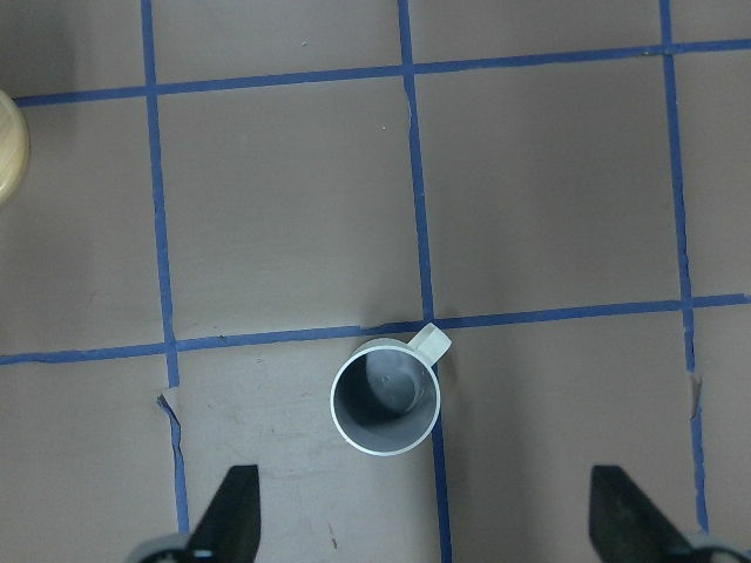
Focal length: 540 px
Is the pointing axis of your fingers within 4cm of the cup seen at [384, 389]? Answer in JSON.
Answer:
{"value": false}
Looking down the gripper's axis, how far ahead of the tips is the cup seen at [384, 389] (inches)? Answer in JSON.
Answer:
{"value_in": 13.2}
